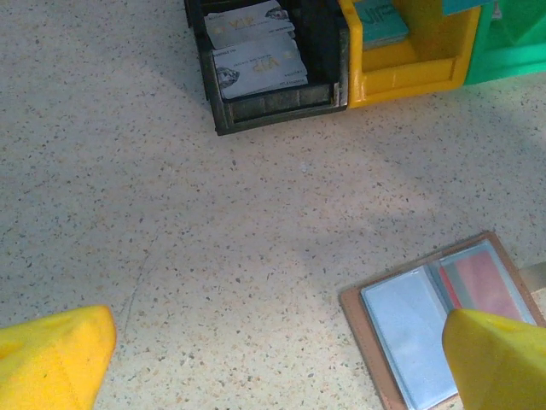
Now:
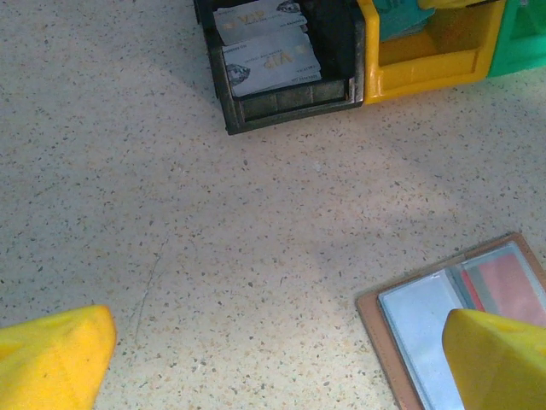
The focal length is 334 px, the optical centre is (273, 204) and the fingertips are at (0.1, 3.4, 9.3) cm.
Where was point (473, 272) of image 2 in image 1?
[449, 269]
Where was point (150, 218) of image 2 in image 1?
[140, 215]
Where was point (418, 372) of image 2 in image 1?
[398, 364]
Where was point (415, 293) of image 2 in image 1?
[396, 288]
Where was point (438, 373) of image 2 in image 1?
[417, 365]
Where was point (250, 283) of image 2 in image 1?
[237, 279]
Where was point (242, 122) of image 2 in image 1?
[231, 123]
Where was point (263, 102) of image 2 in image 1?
[251, 105]
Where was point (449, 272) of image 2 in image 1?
[427, 268]
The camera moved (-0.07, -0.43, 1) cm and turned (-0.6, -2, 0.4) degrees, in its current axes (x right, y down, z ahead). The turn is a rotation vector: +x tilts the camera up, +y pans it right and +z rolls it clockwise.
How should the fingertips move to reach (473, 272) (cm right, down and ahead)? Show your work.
Same point in image 1: (449, 269)
Lens distortion: small
Corrected for the turn = (449, 269) rotated by (0.6, 2, -0.4) degrees = (464, 265)
Shift in x = 464 - 473 = -9 px, too small to triangulate
Depth ≈ 26.5 cm
Right of the camera ≈ 16.1 cm
Down from the camera ≈ 5.5 cm
Offset = (right, down, depth) - fingertips = (16.1, 5.5, 26.5) - (0.1, 3.4, 9.3) = (16.0, 2.1, 17.2) cm
Between the fingers? no
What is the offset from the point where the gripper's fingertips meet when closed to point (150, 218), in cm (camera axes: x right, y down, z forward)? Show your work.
Same point in image 1: (140, 215)
Lens distortion: small
Corrected for the turn = (140, 215) rotated by (0.6, 2, -0.4) degrees = (153, 212)
Shift in y = 212 - 218 = -6 px, too small to triangulate
Depth ≈ 27.8 cm
Right of the camera = (x - centre x) × depth / focal length = (150 - 273) × 27.8 / 334 = -10.2 cm
Down from the camera = (y - centre y) × depth / focal length = (218 - 204) × 27.8 / 334 = 1.2 cm
Offset = (right, down, depth) - fingertips = (-10.2, 1.2, 27.8) - (0.1, 3.4, 9.3) = (-10.3, -2.2, 18.5) cm
Between the fingers? no
